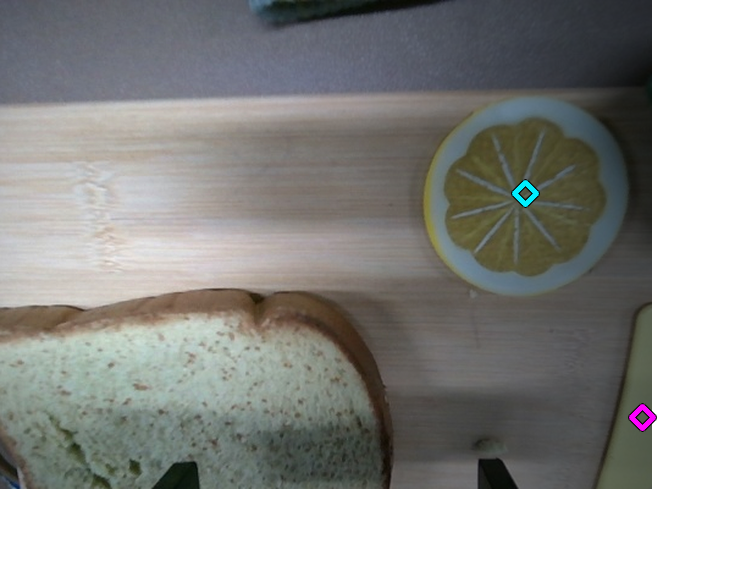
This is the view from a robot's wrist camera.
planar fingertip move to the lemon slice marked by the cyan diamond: right 2.2 in / up 3.6 in
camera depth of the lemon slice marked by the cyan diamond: 5.4 in
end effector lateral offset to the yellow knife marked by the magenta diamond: right 4.2 in
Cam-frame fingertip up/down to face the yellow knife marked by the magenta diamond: up
